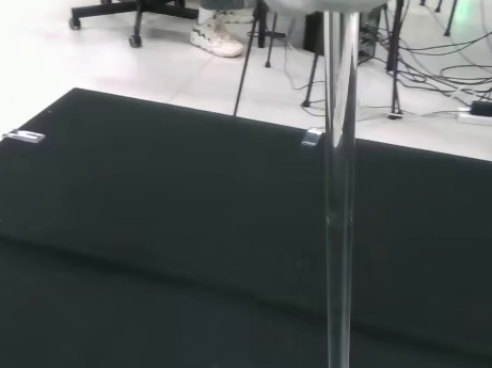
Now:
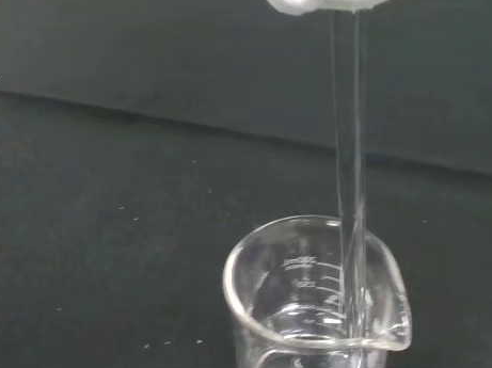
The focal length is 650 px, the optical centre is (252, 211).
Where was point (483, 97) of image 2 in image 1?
[400, 265]
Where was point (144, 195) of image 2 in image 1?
[123, 336]
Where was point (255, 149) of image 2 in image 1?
[217, 299]
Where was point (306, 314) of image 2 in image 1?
out of view
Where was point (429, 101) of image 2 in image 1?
[358, 265]
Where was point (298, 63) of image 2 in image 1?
[254, 224]
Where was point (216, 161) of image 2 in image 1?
[184, 308]
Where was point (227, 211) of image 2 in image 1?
[192, 353]
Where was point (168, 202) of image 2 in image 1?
[143, 342]
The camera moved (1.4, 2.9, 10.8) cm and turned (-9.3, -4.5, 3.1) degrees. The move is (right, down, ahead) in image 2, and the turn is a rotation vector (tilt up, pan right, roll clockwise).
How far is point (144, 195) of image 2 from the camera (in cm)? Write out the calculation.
Same point in image 1: (123, 336)
Lens distortion: small
Without the rotation = (123, 336) rotated by (9.3, 4.5, -3.1) degrees = (181, 233)
Disparity in y = 233 − 195 = 38 px
Pixels from centre = 233 − 211 = 22 px
Depth = (focal length × move down − pixels from centre × move ahead) ÷ disparity = (650 × 2.9 − 22 × 10.8) ÷ 38 = (1885 − 237.6) ÷ 38 = 1647.4 ÷ 38 = 43.4 cm
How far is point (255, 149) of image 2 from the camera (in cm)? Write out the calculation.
Same point in image 1: (217, 299)
Lens distortion: small
Without the rotation = (217, 299) rotated by (9.3, 4.5, -3.1) degrees = (270, 193)
Disparity in y = 193 − 149 = 44 px
Pixels from centre = 193 − 211 = -18 px
Depth = (focal length × move down − pixels from centre × move ahead) ÷ disparity = (650 × 2.9 − (-18) × 10.8) ÷ 44 = (1885 − (-194.4)) ÷ 44 = 2079.4 ÷ 44 = 47.3 cm
